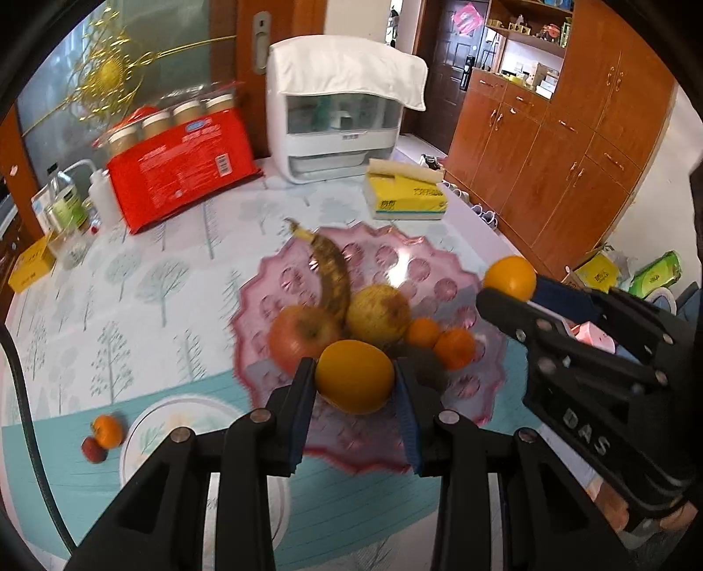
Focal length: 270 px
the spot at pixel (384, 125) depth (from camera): 45.8 centimeters.
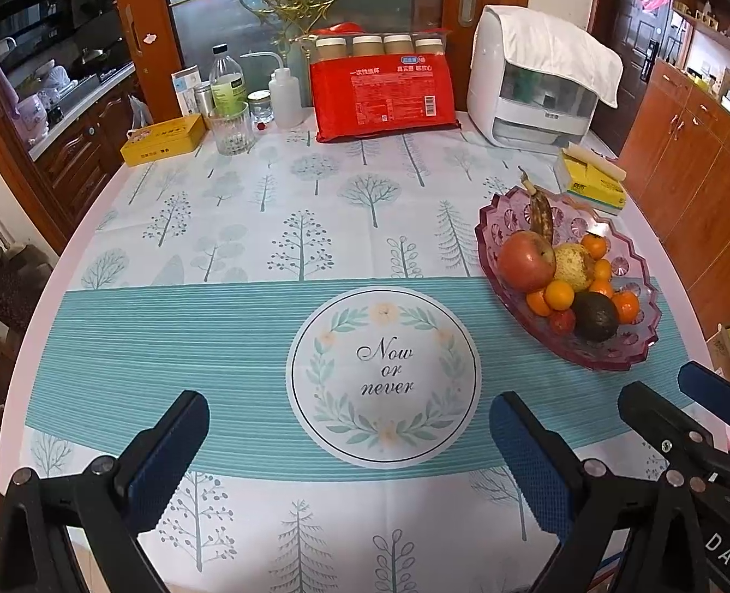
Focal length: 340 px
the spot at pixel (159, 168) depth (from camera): 55.4 centimeters.
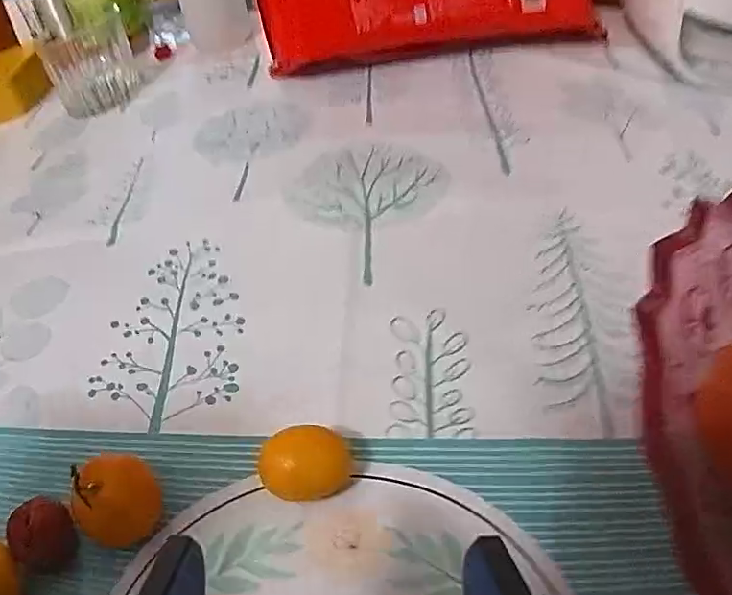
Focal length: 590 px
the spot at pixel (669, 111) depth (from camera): 40.1 centimeters.
